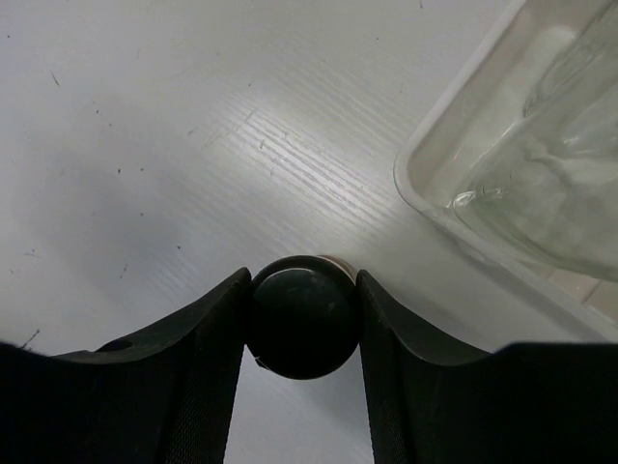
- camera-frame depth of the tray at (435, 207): 21.6 centimetres.
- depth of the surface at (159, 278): 25.3 centimetres.
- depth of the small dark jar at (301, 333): 12.8 centimetres.
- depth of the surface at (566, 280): 20.4 centimetres.
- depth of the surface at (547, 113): 20.5 centimetres.
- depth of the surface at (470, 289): 21.5 centimetres.
